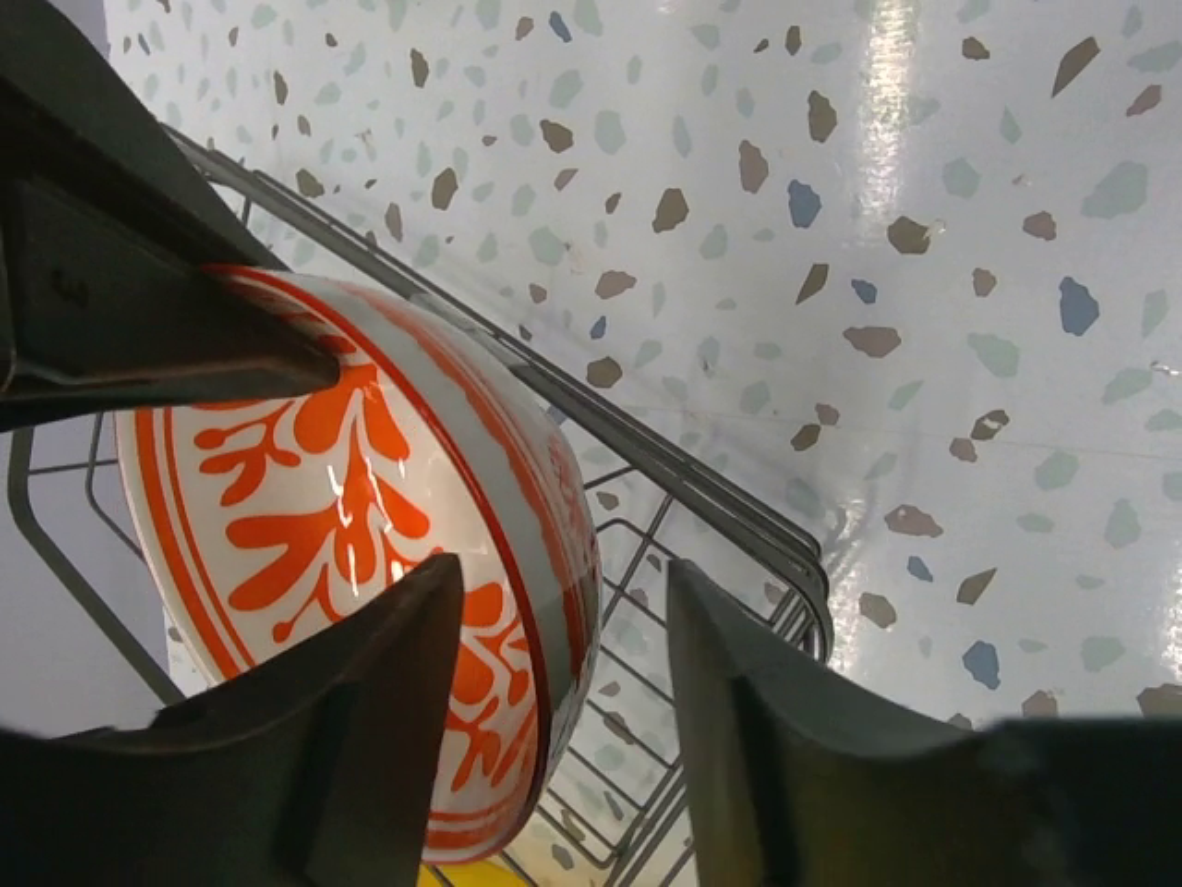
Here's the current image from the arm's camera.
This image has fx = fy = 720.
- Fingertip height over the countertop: 17.4 centimeters
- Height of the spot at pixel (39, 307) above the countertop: 25.4 centimeters
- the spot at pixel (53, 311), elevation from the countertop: 25.3 centimeters
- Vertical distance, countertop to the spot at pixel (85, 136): 24.1 centimeters
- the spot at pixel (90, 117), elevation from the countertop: 23.9 centimeters
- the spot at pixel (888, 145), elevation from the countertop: 0.0 centimeters
